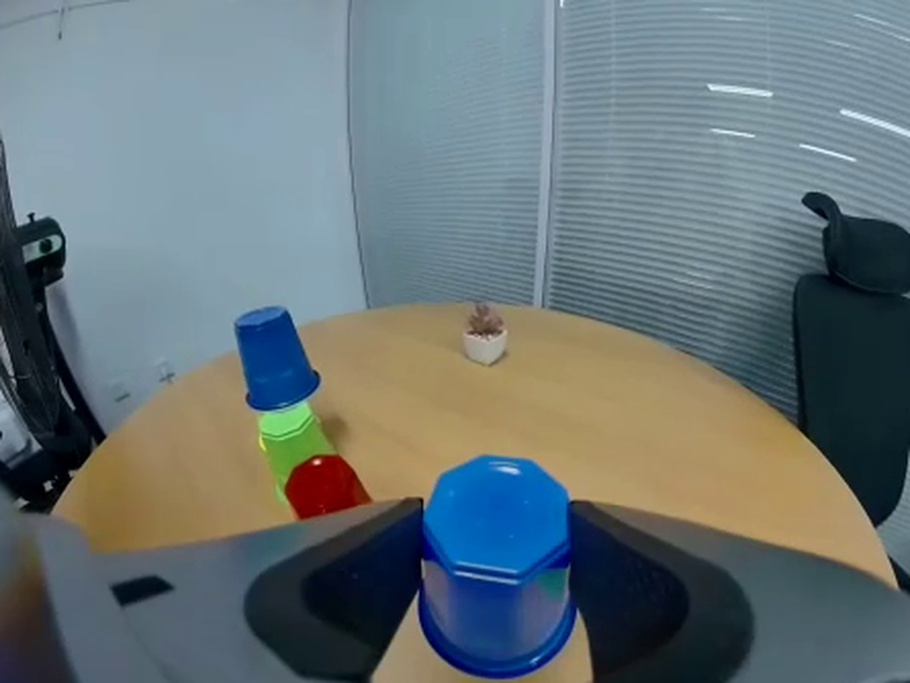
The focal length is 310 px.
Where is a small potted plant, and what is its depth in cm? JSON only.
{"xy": [485, 332], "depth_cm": 46.4}
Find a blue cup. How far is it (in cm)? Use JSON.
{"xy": [277, 373], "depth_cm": 23.5}
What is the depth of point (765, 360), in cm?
63.1
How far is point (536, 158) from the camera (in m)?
0.823
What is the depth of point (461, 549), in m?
0.083
